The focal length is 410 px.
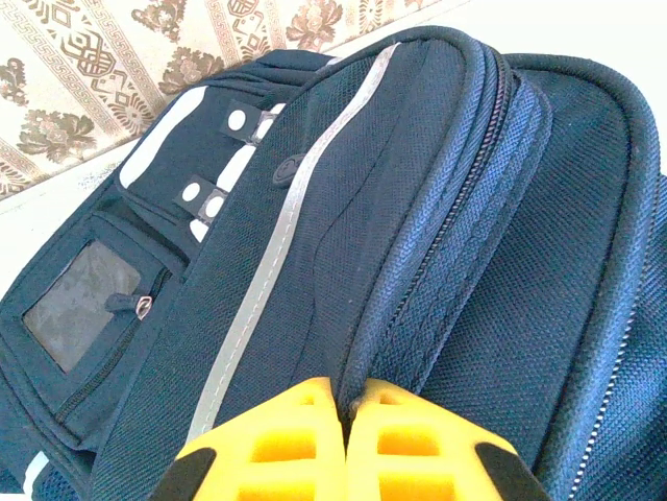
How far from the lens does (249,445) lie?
0.214 ft

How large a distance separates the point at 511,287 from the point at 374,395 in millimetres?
39

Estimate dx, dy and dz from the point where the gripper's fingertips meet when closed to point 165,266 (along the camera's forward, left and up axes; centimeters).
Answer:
(18.4, 12.0, 2.4)

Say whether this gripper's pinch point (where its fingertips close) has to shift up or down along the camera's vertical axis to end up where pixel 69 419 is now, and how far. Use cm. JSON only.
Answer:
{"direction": "down", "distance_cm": 6.8}

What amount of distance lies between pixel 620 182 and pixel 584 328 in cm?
3.3

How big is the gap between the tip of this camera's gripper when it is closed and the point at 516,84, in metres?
0.08

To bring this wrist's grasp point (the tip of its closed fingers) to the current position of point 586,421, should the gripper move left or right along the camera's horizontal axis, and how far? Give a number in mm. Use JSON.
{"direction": "right", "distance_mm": 44}

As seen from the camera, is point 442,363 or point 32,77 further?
point 32,77

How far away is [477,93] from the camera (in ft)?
0.30

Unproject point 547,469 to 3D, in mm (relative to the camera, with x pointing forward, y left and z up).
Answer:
(73, -38, -40)

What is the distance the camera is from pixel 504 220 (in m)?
0.09

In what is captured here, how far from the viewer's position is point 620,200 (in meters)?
0.09

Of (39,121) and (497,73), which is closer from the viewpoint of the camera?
(497,73)

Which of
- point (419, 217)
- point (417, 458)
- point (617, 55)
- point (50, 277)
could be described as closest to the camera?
point (417, 458)

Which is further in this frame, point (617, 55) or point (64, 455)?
point (617, 55)

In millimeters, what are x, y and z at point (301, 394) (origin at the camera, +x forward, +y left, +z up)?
(82, 7, -29)

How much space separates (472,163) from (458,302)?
3.1 centimetres

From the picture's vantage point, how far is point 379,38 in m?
0.47

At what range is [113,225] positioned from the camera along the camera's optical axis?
31.2cm

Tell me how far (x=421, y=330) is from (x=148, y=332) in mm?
219

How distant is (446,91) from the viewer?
0.10m

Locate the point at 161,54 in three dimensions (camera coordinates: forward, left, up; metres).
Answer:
(0.373, 0.163, 0.182)

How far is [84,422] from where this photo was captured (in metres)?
0.24

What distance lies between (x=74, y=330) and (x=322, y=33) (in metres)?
0.38

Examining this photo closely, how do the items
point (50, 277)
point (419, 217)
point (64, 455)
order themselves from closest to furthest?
point (419, 217), point (64, 455), point (50, 277)

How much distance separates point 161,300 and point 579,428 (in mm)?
249

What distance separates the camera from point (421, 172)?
0.09 m
